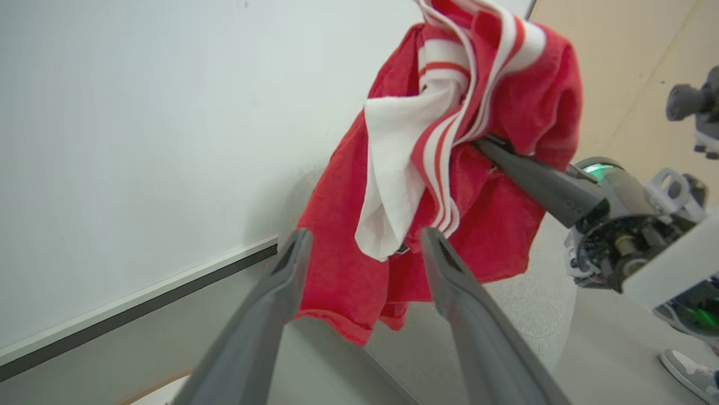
Of the two, pixel (147, 254) and pixel (98, 93), the one nearest the camera is pixel (98, 93).
Pixel (124, 123) and pixel (146, 97) are 52mm apart.
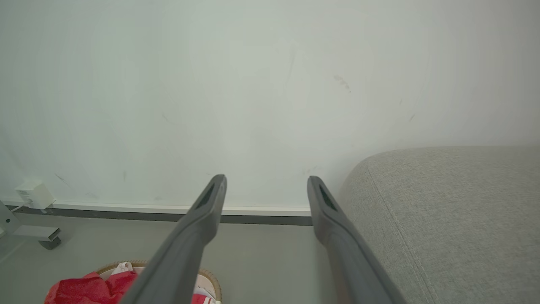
Of the two, pixel (395, 273) and pixel (292, 101), the one nearest the camera is pixel (395, 273).
Pixel (395, 273) and pixel (410, 24) are 427mm apart.
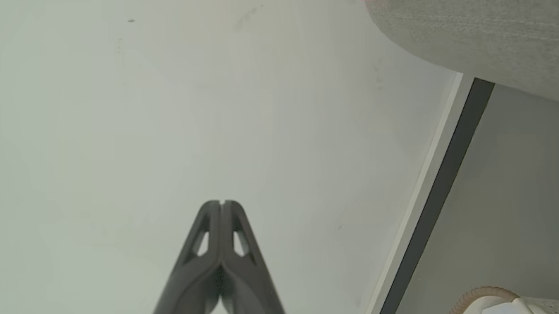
Pixel (311, 207) and pixel (200, 194) are 211mm apart.
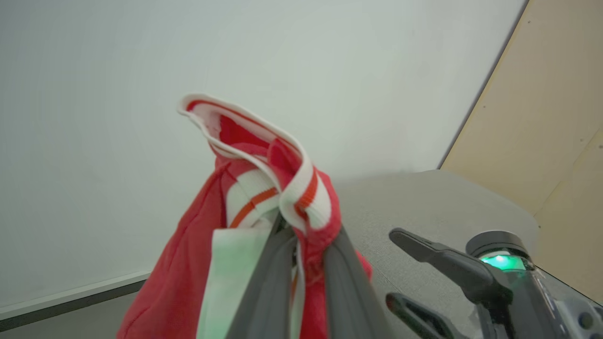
Pixel (532, 182) and pixel (530, 130) are 230mm apart.
